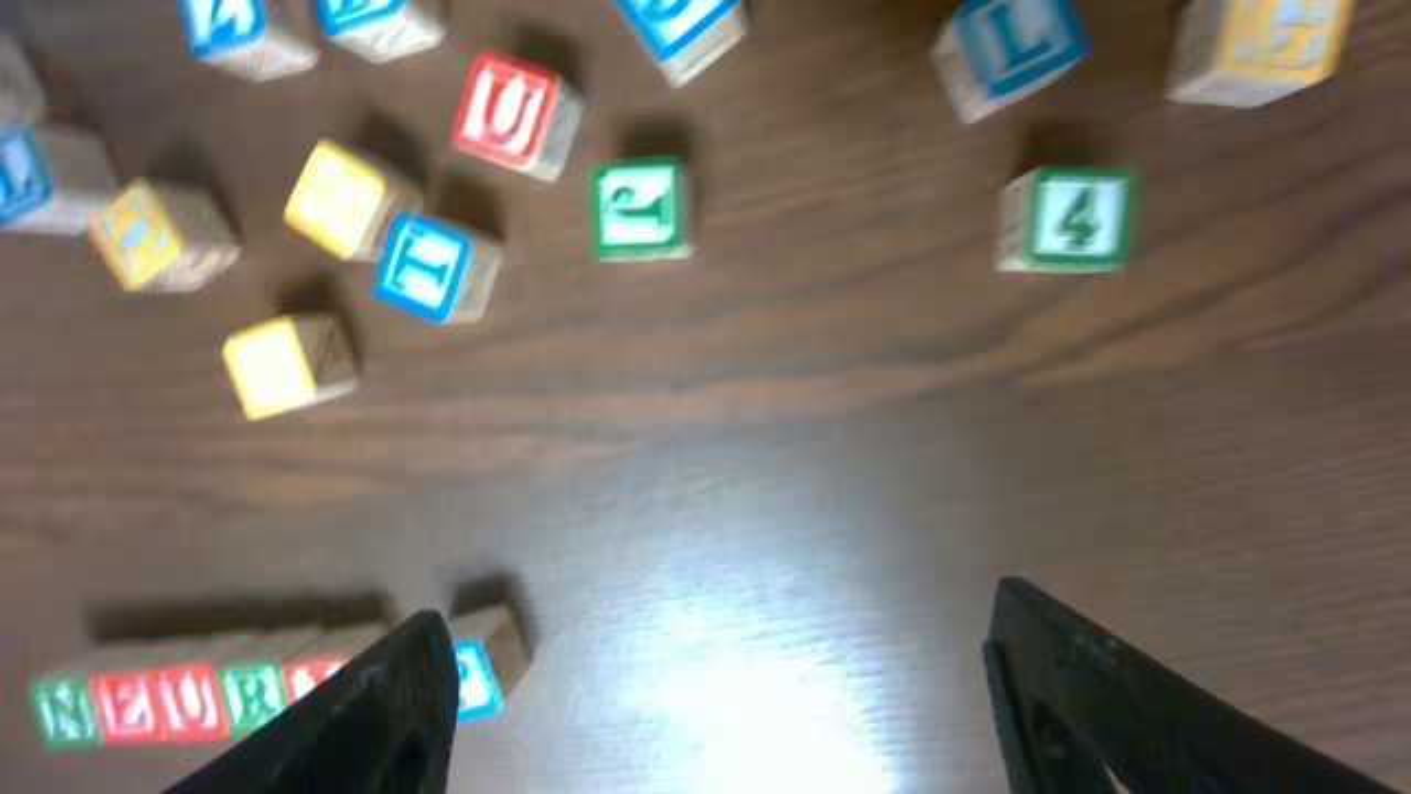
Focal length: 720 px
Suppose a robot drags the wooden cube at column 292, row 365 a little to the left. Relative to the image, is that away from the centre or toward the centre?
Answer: away from the centre
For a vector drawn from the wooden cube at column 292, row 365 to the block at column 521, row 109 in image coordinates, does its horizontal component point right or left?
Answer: right
